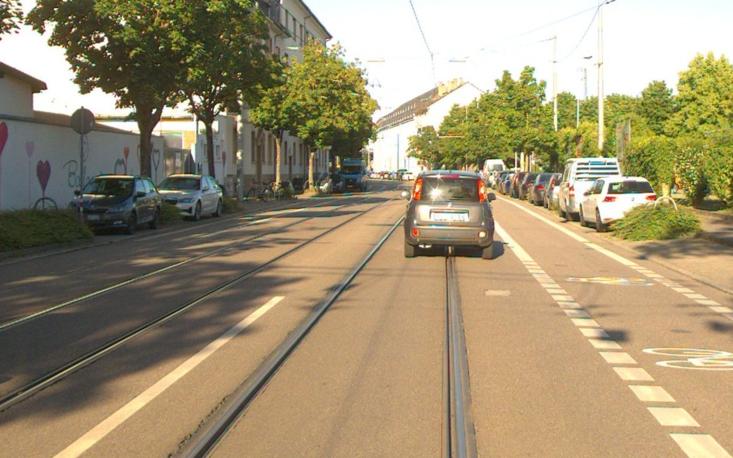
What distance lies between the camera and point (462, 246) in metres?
18.2

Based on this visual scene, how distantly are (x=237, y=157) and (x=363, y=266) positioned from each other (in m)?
44.2

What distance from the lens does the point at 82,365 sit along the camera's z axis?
8849mm

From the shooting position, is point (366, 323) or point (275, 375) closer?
point (275, 375)

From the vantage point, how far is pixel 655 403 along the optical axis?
692cm

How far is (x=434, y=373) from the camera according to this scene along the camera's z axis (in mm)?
7849

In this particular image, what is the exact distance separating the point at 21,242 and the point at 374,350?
14525mm

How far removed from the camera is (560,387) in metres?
7.38

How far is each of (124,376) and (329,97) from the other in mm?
63810

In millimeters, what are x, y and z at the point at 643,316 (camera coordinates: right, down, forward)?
(3076, 939, 11250)

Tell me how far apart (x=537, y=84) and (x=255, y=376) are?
200 ft

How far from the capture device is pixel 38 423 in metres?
6.56

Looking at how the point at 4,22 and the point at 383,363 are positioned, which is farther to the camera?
the point at 4,22

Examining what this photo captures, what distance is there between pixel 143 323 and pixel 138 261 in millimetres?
7816

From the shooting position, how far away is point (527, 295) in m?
12.7

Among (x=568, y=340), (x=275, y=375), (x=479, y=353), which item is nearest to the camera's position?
(x=275, y=375)

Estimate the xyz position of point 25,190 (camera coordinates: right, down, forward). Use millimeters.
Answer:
(-9609, -1060, 30154)

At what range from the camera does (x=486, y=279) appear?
1468cm

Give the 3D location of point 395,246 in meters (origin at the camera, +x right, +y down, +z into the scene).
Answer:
(0.58, 0.34, 20.71)

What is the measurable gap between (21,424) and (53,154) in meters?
26.8

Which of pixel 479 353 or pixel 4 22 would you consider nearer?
pixel 479 353

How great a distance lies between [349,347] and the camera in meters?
9.07

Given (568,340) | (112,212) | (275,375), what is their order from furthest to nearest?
(112,212) > (568,340) > (275,375)
